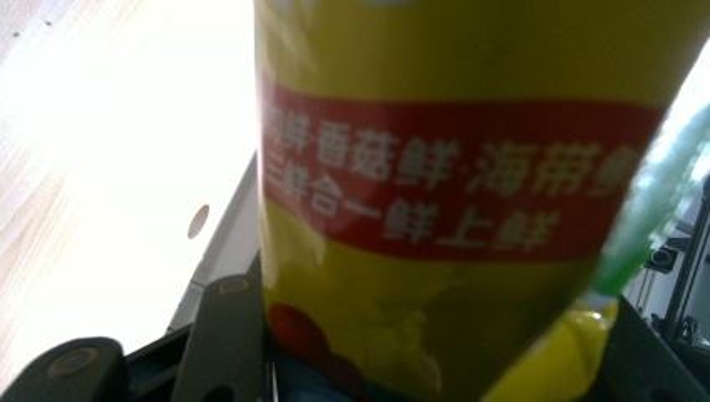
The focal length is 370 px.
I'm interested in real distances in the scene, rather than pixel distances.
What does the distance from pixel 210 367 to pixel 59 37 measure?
0.21 metres

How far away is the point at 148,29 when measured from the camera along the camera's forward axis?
241 mm

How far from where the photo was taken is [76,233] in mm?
262

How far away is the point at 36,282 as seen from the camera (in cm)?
24.5

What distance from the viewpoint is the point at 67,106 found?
0.21 m

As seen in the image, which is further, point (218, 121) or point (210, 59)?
point (218, 121)

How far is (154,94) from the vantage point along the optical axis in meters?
0.28

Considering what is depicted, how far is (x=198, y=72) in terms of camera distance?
0.33m

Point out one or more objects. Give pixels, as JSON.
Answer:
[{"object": "yellow seasoning bag", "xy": [452, 185]}]

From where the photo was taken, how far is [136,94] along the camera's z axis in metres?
0.26

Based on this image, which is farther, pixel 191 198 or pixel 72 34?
pixel 191 198

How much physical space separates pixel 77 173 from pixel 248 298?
0.23m

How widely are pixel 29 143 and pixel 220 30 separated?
0.19 meters

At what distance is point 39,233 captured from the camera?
228 mm

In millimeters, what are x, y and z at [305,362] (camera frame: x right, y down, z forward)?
(-9, 30, 66)

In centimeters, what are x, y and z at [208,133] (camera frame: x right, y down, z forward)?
(-16.0, -7.4, 39.8)

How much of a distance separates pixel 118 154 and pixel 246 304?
25.3cm
